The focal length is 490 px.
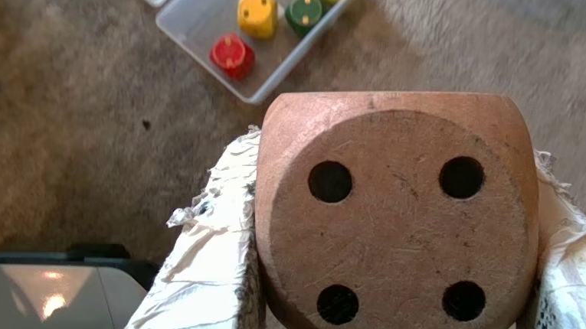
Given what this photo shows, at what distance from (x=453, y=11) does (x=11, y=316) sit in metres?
0.68

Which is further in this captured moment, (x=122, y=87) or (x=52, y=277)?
(x=122, y=87)

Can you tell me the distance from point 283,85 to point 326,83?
65 millimetres

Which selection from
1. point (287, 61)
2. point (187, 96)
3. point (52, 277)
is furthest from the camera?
point (187, 96)

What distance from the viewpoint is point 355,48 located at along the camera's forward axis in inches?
29.03

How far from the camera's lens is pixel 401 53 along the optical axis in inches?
28.76

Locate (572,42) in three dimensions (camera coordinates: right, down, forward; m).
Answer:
(0.425, -0.186, 0.713)

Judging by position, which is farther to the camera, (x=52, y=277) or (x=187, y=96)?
(x=187, y=96)

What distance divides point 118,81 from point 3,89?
6.79 inches

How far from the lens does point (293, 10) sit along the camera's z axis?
0.70m

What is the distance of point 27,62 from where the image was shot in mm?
780

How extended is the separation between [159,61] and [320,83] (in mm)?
242

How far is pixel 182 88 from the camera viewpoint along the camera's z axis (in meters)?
0.75

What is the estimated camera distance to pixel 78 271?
491mm

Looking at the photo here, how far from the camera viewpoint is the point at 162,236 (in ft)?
2.40

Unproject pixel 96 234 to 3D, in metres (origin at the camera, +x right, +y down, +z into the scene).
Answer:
(-0.284, 0.103, 0.743)

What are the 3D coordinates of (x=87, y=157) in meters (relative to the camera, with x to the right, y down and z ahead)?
(-0.299, -0.009, 0.756)

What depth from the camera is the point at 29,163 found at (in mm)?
763

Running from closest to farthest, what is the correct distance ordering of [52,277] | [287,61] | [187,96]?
[52,277]
[287,61]
[187,96]

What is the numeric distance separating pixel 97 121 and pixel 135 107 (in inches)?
2.32

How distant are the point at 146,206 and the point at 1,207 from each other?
0.703ft

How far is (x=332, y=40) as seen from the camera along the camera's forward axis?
0.74 metres

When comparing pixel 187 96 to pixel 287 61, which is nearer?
pixel 287 61
